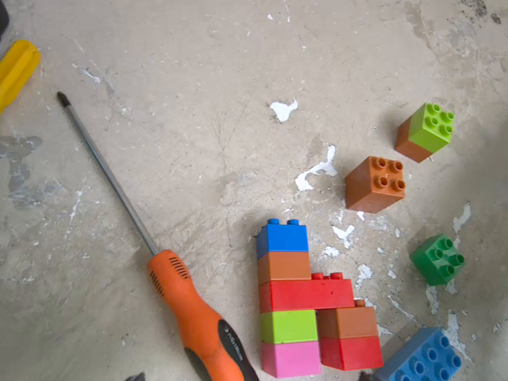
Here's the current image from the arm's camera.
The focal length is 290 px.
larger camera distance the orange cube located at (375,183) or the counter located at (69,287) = the orange cube
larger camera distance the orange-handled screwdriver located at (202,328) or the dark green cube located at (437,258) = the dark green cube
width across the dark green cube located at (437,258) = 4 cm
